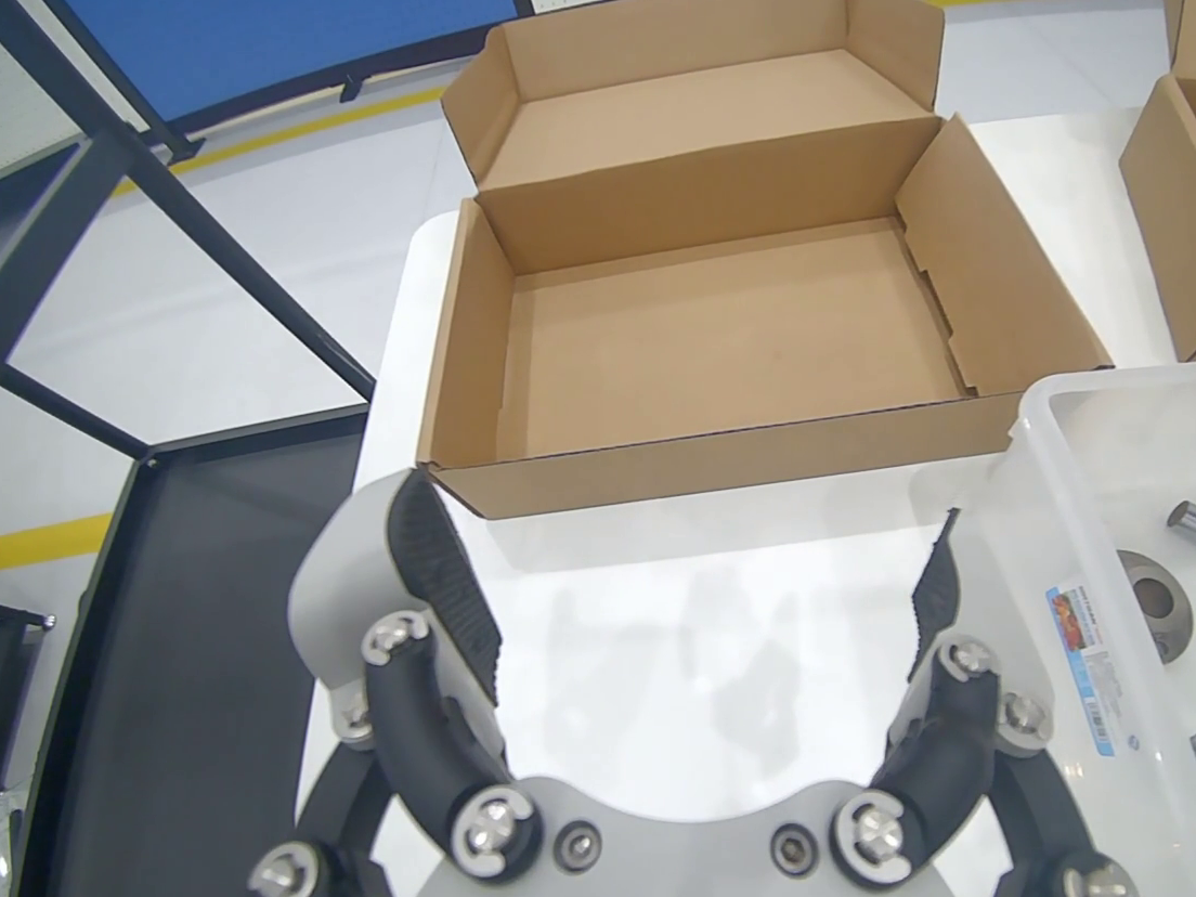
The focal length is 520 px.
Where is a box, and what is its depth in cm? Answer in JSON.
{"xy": [729, 257], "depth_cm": 36.9}
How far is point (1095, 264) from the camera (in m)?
0.331
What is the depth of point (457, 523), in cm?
30.3
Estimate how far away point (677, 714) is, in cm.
24.5
